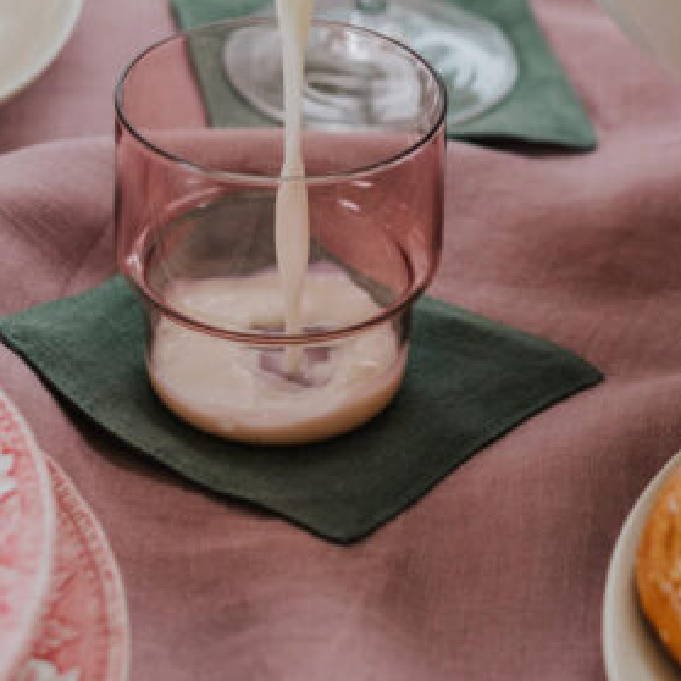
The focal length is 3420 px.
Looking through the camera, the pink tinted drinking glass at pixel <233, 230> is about 78.6 cm away.
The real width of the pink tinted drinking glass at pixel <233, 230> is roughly 7.4 cm.
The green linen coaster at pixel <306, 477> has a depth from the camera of 75.9 cm.
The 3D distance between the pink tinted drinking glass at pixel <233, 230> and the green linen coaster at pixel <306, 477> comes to 6.2 cm.
